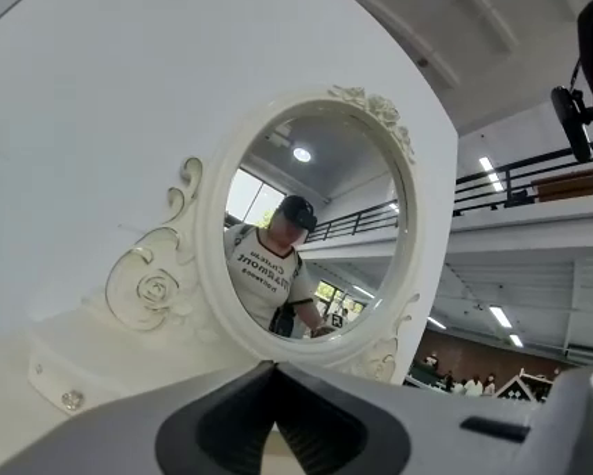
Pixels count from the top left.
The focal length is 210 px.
> Which one is closer to the lens, pixel (x=437, y=128) or pixel (x=178, y=418), in this image?
pixel (x=178, y=418)
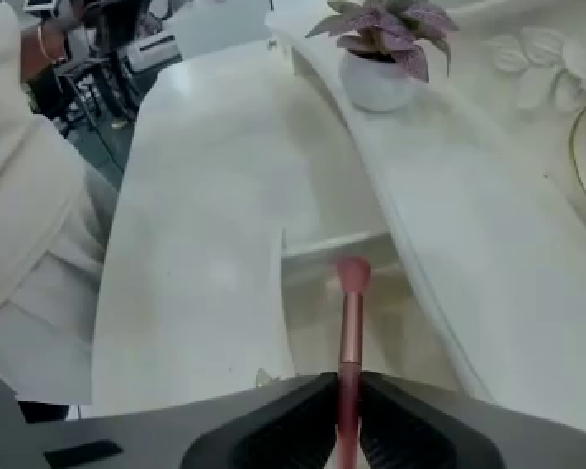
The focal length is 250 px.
> Which one is closer to the lens, pixel (x=342, y=200) or pixel (x=296, y=149), in this image?
pixel (x=342, y=200)
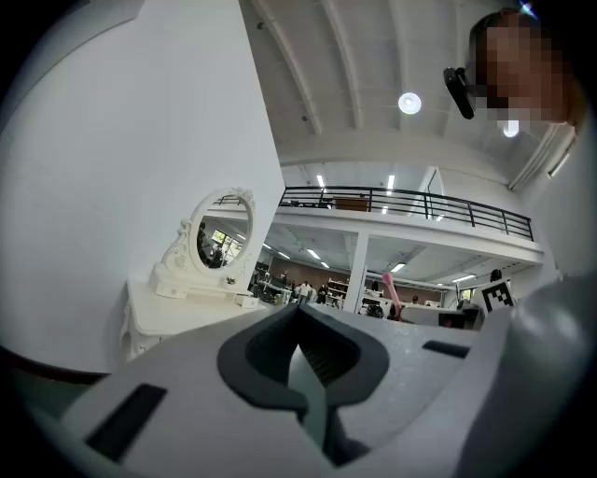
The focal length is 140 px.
> Which one is closer to the lens, pixel (x=274, y=120) or pixel (x=213, y=201), in this image?
pixel (x=213, y=201)
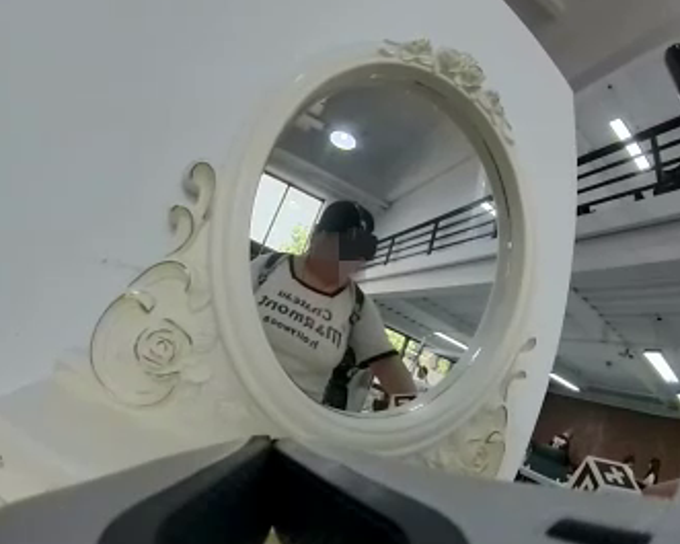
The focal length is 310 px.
> Which one is closer to the lens, pixel (x=477, y=130) or pixel (x=208, y=132), in this image?
pixel (x=208, y=132)
